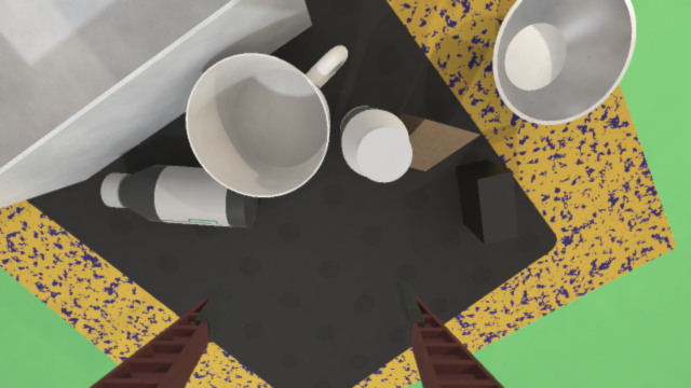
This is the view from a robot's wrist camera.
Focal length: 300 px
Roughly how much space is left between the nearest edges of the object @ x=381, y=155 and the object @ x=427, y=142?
0.007 m
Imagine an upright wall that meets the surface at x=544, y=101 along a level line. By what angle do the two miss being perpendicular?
52°
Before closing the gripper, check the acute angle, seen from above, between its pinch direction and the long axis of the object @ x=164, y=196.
4°
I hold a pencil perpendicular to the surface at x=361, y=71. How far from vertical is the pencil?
0°
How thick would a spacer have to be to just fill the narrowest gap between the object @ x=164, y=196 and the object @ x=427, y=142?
0.123 m
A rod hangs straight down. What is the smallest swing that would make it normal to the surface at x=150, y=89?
90°
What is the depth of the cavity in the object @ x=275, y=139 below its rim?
0.084 m
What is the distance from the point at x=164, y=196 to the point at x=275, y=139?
0.102 m
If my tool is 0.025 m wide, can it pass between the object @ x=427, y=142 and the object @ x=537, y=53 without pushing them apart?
yes
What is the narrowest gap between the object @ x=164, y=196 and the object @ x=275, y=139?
0.006 m
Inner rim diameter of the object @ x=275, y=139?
0.087 m
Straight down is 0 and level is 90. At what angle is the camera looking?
18°
